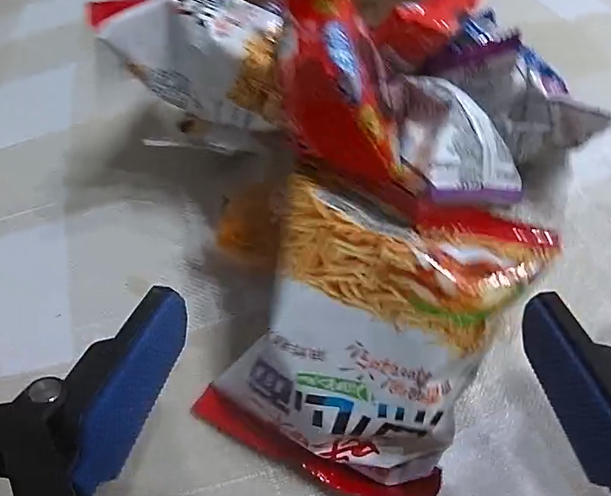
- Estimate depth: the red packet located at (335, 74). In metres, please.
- 0.13 metres
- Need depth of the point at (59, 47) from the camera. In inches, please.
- 13 inches
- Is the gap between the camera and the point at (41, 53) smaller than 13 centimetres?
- No
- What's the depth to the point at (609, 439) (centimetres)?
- 6 centimetres
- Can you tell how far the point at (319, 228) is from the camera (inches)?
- 5 inches
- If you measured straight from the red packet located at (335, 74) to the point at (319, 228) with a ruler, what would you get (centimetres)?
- 4 centimetres
